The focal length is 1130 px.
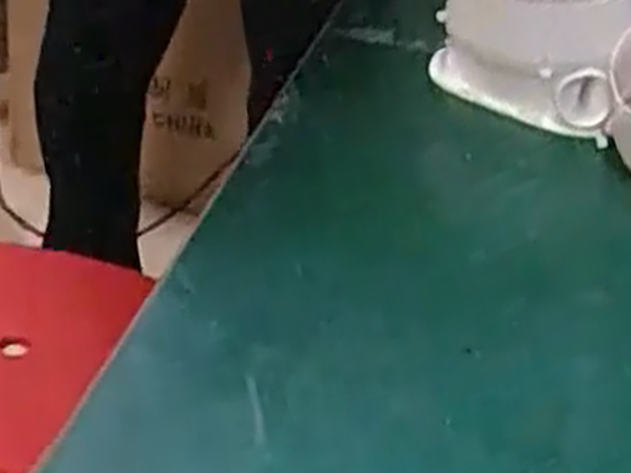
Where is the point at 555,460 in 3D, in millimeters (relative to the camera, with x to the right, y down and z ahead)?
(93, 86, 450)

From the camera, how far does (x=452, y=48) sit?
0.727 meters

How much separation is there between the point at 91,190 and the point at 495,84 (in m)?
0.732

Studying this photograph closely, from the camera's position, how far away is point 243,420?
0.445m

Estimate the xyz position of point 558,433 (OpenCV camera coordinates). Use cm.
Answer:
(9.6, 7.7, 46.1)

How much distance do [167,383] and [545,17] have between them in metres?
0.353

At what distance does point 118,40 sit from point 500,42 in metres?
0.621

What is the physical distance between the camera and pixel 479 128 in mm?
702

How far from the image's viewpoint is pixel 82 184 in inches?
52.60

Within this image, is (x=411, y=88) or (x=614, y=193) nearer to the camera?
(x=614, y=193)

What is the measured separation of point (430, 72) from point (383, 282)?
0.253m

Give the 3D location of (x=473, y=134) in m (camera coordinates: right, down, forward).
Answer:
(0.097, -0.063, 0.691)

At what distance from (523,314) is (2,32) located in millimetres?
1544

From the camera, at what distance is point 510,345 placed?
501 mm

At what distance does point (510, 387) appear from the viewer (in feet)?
1.577

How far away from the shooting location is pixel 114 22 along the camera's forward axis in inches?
46.15

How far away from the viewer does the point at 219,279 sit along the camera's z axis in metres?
0.501

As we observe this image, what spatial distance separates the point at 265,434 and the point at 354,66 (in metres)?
0.370

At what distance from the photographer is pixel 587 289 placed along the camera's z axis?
1.792ft
